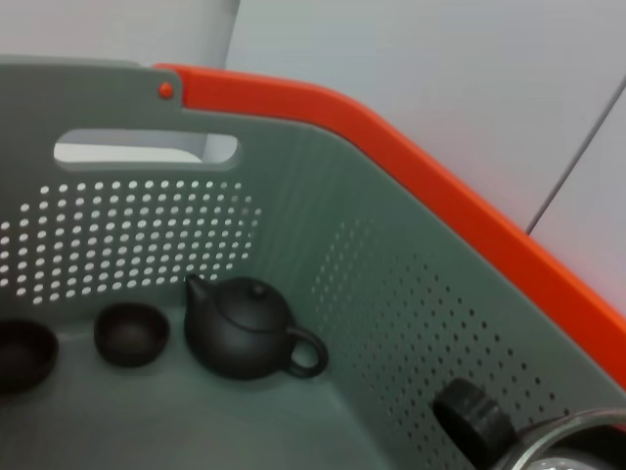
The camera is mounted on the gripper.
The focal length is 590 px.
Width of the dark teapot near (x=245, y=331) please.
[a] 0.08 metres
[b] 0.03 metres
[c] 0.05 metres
[a] 0.08 metres
